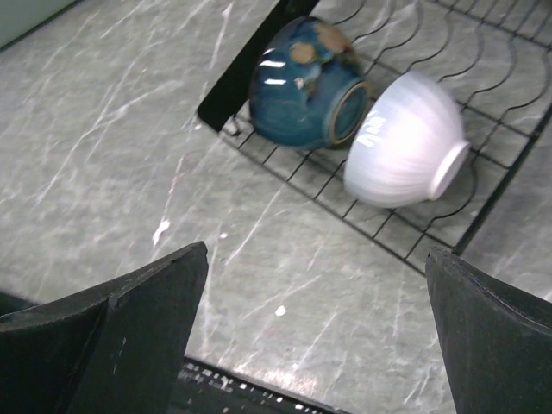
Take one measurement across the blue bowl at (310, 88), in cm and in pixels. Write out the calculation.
Physical size: about 10.7 cm
Edge pixels: (281, 144), (341, 34)
Apparent size = sqrt((341 - 281)^2 + (144 - 34)^2) = 125 px
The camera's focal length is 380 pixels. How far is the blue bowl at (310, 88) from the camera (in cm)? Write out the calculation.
Distance from the camera = focal length * physical size / apparent size = 380 * 10.7 / 125 = 32.5 cm
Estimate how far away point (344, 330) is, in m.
0.368
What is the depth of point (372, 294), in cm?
36.9
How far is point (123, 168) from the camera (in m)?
0.471
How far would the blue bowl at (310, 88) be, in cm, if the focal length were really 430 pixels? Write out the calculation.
Distance from the camera = focal length * physical size / apparent size = 430 * 10.7 / 125 = 36.8 cm
